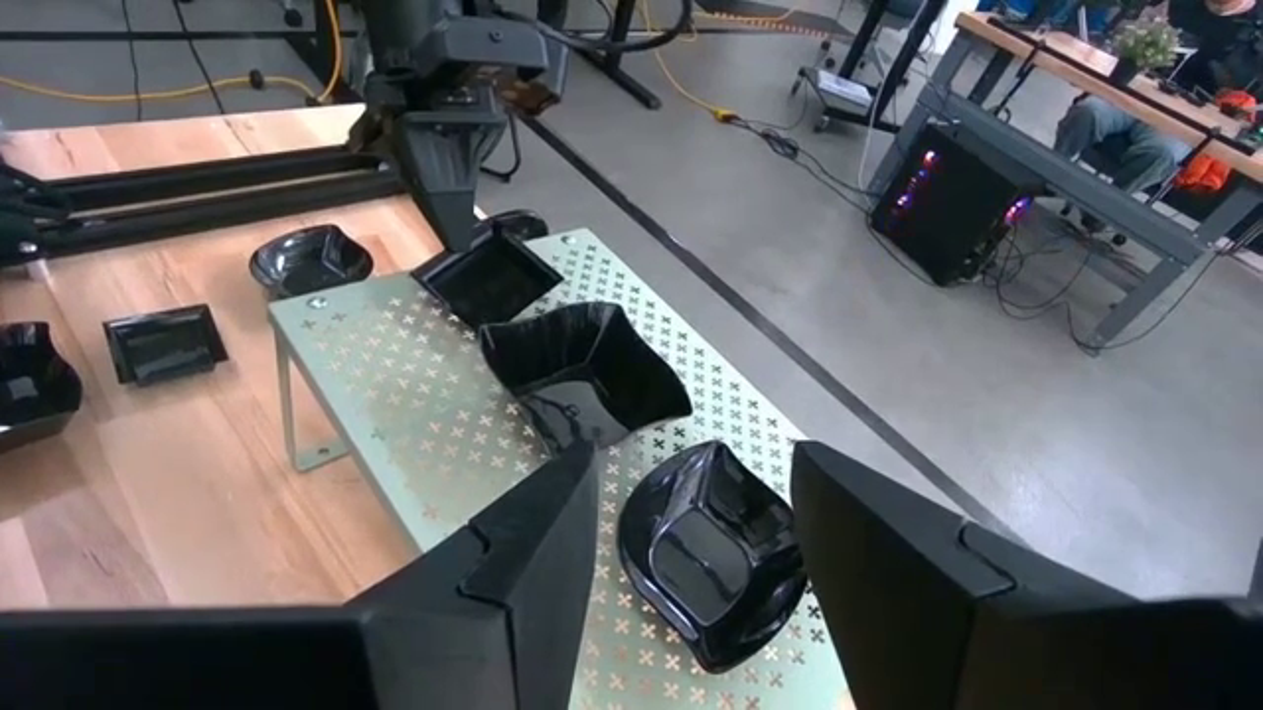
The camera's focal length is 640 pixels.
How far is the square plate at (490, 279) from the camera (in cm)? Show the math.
Real span ≈ 6.1 cm
Edges: (445, 307), (527, 247)
Apparent span = √((527 − 445)² + (307 − 247)²) = 102 px
Distance from the camera = focal length × real span / apparent span = 640 × 6.1 / 102 = 38.3 cm
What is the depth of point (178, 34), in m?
2.45
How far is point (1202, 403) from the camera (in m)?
2.62
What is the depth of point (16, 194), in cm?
48.1
